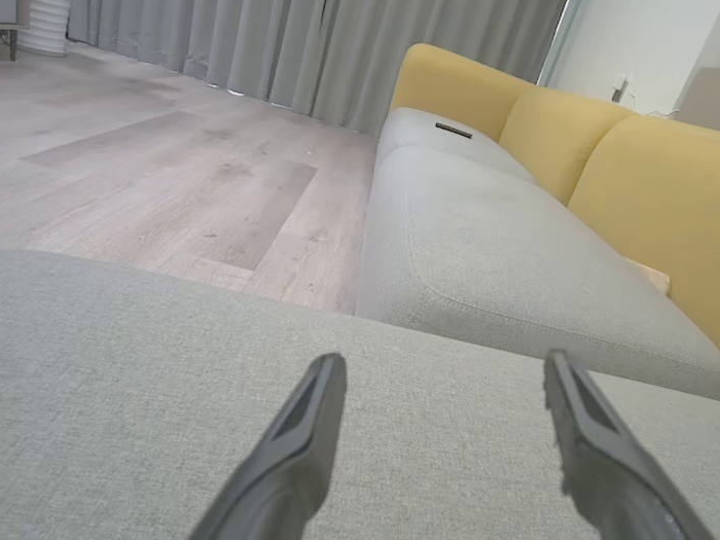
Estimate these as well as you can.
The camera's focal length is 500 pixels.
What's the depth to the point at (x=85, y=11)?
359.6 cm
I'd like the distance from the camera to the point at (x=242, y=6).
351.0 cm
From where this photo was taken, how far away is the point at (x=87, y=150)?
179.7 cm
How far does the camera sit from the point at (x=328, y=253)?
154.6 cm
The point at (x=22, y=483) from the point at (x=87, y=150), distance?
179.1 cm
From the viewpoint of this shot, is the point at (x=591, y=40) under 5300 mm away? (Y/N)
Y
